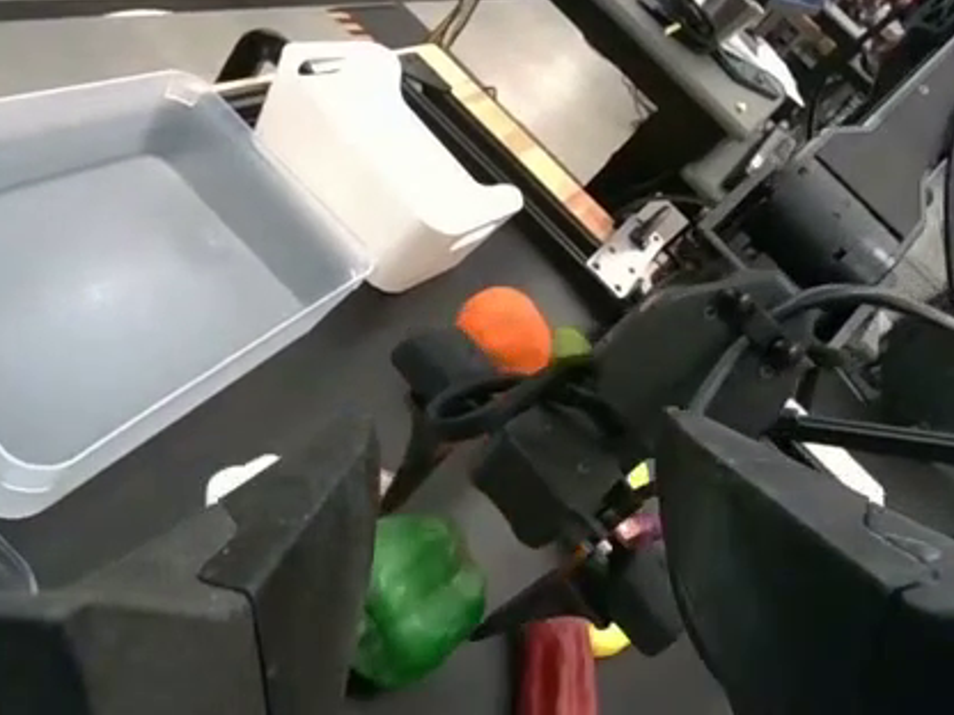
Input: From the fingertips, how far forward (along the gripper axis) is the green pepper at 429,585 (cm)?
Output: 19.0 cm
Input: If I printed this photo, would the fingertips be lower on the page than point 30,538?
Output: no
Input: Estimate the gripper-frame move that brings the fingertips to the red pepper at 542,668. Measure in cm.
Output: 3.9 cm to the right, 27.5 cm down, 22.5 cm forward
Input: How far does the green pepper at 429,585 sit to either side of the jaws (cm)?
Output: 2.2 cm to the left
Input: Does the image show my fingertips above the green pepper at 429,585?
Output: yes
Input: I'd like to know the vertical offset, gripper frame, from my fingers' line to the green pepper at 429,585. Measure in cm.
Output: 18.8 cm down
